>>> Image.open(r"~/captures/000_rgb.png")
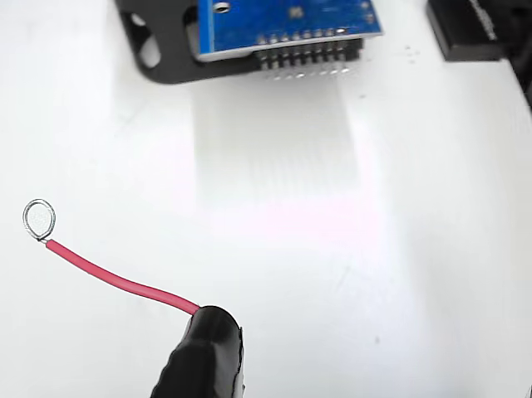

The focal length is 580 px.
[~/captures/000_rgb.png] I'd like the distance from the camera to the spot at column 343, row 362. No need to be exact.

11 in.

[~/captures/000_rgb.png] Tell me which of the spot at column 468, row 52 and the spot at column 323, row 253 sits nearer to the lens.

I'd say the spot at column 323, row 253.

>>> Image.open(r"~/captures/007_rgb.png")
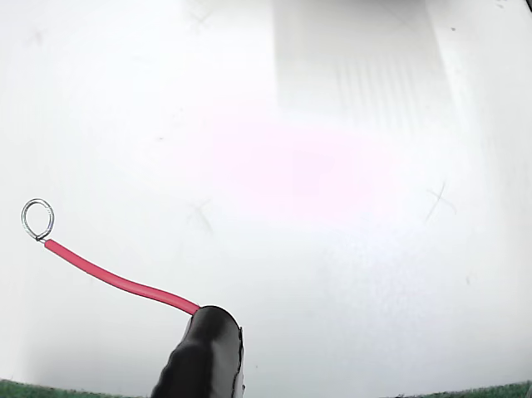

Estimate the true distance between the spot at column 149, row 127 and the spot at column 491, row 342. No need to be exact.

7 in or so.

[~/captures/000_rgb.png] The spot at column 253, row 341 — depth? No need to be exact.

The depth is 11 in.

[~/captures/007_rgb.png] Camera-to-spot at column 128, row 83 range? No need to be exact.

That's 11 in.

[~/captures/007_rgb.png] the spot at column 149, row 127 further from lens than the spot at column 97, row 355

Yep

